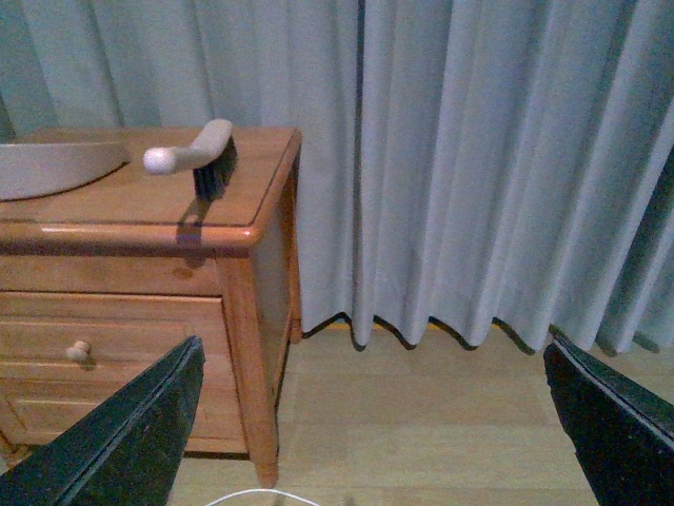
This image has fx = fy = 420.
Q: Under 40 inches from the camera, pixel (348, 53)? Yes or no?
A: Yes.
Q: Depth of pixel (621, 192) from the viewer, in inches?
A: 32.4 inches.
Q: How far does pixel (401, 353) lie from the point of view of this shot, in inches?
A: 40.0 inches.
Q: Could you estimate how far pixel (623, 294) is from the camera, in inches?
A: 38.3 inches.
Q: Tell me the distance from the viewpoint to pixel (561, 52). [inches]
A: 27.6 inches.
